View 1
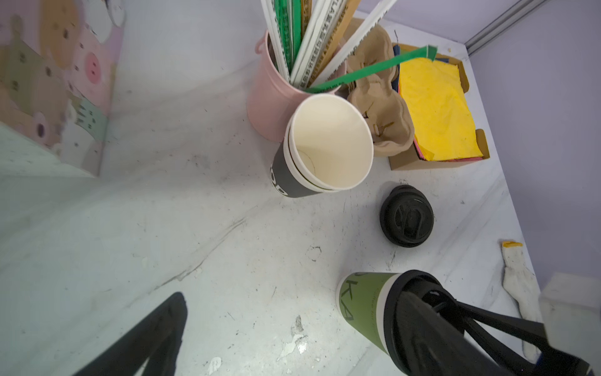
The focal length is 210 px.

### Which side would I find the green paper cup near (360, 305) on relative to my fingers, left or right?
Right.

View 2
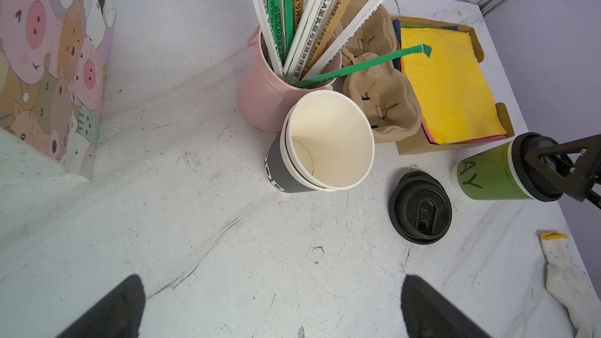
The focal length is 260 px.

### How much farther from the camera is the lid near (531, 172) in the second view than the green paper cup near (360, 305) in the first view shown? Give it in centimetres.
9.4 cm.

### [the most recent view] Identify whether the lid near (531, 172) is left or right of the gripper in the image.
Right.

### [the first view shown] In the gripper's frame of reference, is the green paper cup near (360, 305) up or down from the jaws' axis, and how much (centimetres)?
Down: 13.5 cm.

